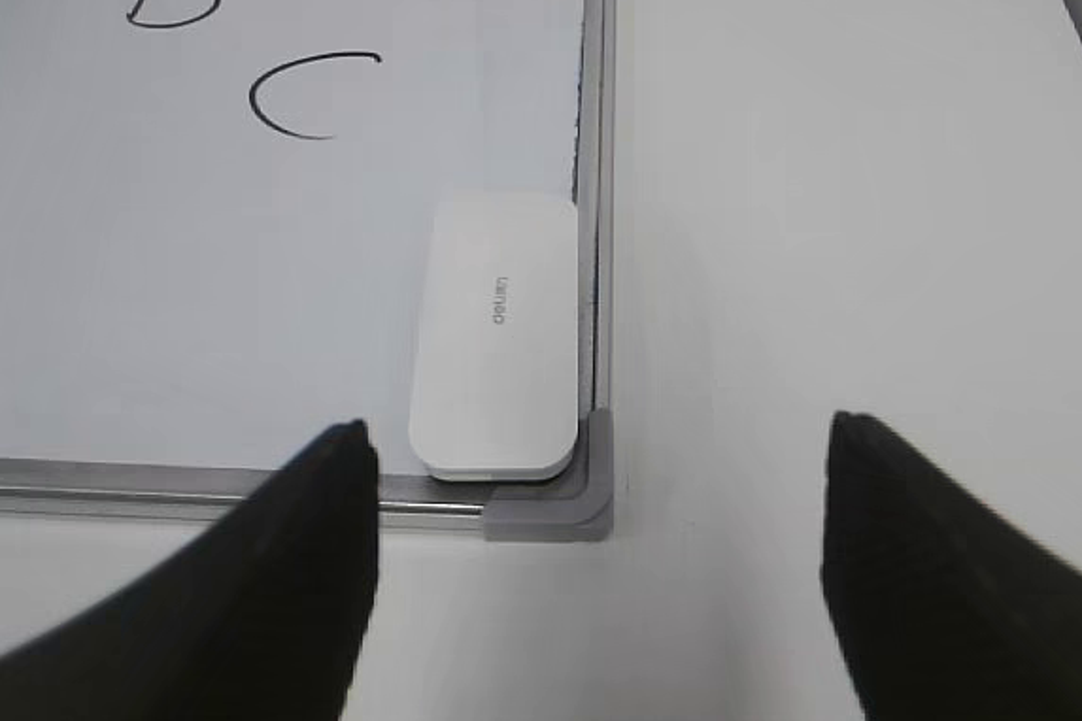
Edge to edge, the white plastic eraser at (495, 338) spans 0.06 meters.
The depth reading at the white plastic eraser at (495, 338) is 0.37 meters.
